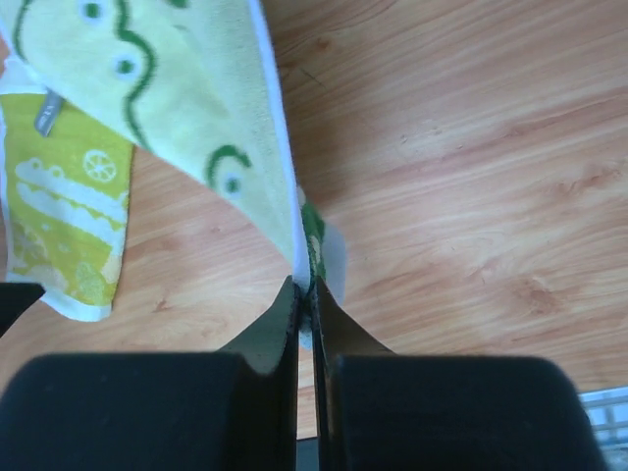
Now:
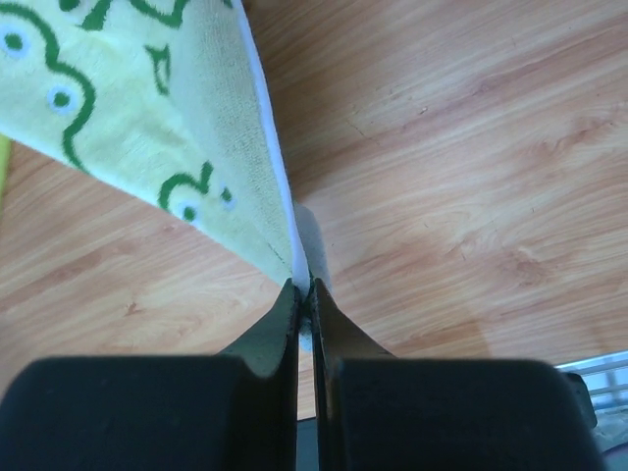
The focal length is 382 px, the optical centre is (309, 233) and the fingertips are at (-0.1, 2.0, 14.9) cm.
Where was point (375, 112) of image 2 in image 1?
[420, 143]
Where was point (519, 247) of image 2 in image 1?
[534, 276]
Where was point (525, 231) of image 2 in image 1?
[540, 261]
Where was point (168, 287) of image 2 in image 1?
[202, 286]
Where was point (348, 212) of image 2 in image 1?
[384, 229]
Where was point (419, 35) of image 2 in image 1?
[464, 84]
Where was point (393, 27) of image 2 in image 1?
[444, 75]
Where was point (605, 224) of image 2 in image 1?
[610, 261]
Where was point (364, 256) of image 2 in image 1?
[392, 272]
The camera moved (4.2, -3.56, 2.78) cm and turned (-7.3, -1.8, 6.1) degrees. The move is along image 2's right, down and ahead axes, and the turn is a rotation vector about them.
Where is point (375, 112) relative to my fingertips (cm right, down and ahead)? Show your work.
Same point in image 1: (420, 143)
Lens distortion: small
Corrected for the turn = (420, 143) rotated by (7.3, 1.8, -6.1) degrees = (425, 76)
Disparity in x = 425 − 375 = 50 px
Pixels from centre = 425 − 309 = 116 px
Depth = (focal length × move right − pixels from centre × move ahead) / disparity = (382 × 4.2 − 116 × 2.78) / 50 = (1604.4 − 322.48) / 50 = 1281.92 / 50 = 25.6 cm
Right of the camera = (x − centre x) × depth / focal length = (375 − 309) × 25.6 / 382 = 4.4 cm
Down from the camera = (y − centre y) × depth / focal length = (112 − 233) × 25.6 / 382 = -8.1 cm
Offset = (right, down, depth) − fingertips = (4.4, -8.1, 25.6) − (-0.1, 2.0, 14.9) = (4.5, -10.1, 10.7) cm
Between the fingers? no
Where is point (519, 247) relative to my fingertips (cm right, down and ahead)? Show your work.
Same point in image 1: (534, 276)
Lens distortion: small
Corrected for the turn = (534, 276) rotated by (7.3, 1.8, -6.1) degrees = (551, 202)
Disparity in y = 202 − 247 = -45 px
Pixels from centre = 202 − 233 = -31 px
Depth = (focal length × move down − pixels from centre × move ahead) / disparity = (382 × (-3.56) − (-31) × 2.78) / (-45) = (-1359.92 − (-86.18)) / (-45) = -1273.74 / (-45) = 28.3 cm
Right of the camera ≈ 15.8 cm
Down from the camera ≈ 1.0 cm
Offset = (right, down, depth) − fingertips = (15.8, 1.0, 28.3) − (-0.1, 2.0, 14.9) = (15.9, -1.0, 13.4) cm
Between the fingers? no
